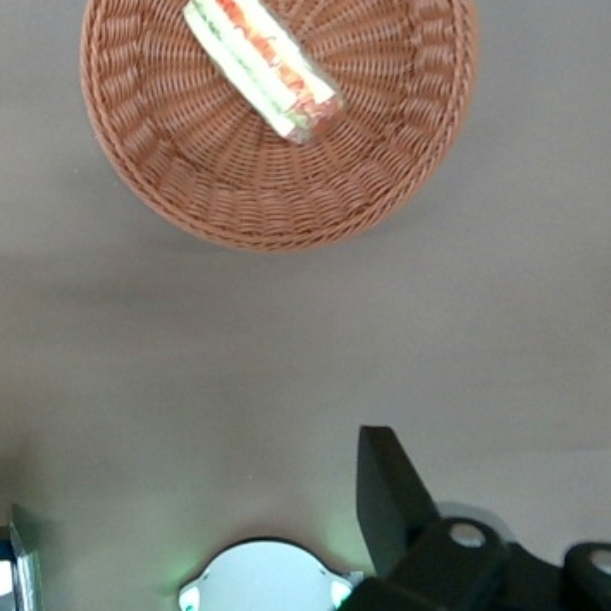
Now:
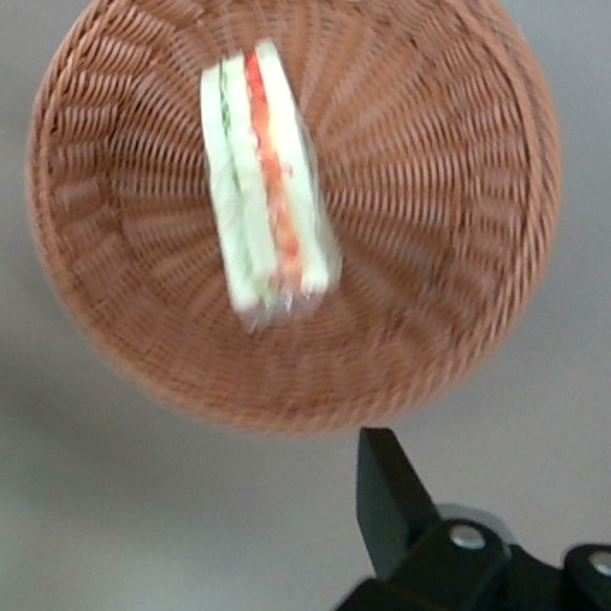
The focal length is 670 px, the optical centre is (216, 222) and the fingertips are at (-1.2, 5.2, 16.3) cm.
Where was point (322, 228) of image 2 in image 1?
[314, 67]
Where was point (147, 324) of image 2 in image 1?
[230, 206]
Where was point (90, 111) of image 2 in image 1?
[120, 77]
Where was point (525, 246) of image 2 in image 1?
[457, 14]
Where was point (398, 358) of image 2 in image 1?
[413, 139]
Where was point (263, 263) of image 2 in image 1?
[285, 100]
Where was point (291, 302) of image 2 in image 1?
[316, 115]
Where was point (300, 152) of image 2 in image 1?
[274, 23]
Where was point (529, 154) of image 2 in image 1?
out of view
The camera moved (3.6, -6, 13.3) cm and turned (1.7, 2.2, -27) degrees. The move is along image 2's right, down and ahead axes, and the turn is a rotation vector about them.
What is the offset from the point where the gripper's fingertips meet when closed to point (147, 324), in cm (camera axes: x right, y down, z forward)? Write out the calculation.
Same point in image 1: (230, 206)
Lens distortion: small
Corrected for the turn = (230, 206) rotated by (-1.7, -2.2, 27) degrees = (206, 227)
Parallax in y = 227 − 324 = -97 px
Pixels from centre = 227 − 222 = 5 px
Depth = (focal length × move down − pixels from centre × move ahead) / parallax = (670 × (-6) − 5 × 13.3) / (-97) = (-4020 − 66.5) / (-97) = -4086.5 / (-97) = 42.1 cm
Right of the camera = (x − centre x) × depth / focal length = (147 − 216) × 42.1 / 670 = -4.3 cm
Down from the camera = (y − centre y) × depth / focal length = (324 − 222) × 42.1 / 670 = 6.4 cm
Offset = (right, down, depth) − fingertips = (-4.3, 6.4, 42.1) − (-1.2, 5.2, 16.3) = (-3.1, 1.2, 25.8) cm
Between the fingers? no
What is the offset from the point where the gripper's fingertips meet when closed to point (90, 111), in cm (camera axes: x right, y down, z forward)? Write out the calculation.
Same point in image 1: (120, 77)
Lens distortion: small
Corrected for the turn = (120, 77) rotated by (-1.7, -2.2, 27) degrees = (167, 63)
Parallax in x = 167 − 90 = 77 px
Pixels from centre = 167 − 216 = -49 px
Depth = (focal length × move right − pixels from centre × move ahead) / parallax = (670 × 3.6 − (-49) × 13.3) / 77 = (2412 − (-651.7)) / 77 = 3063.7 / 77 = 39.8 cm
Right of the camera = (x − centre x) × depth / focal length = (90 − 216) × 39.8 / 670 = -7.5 cm
Down from the camera = (y − centre y) × depth / focal length = (111 − 222) × 39.8 / 670 = -6.6 cm
Offset = (right, down, depth) − fingertips = (-7.5, -6.6, 39.8) − (-1.2, 5.2, 16.3) = (-6.3, -11.8, 23.5) cm
Between the fingers? no
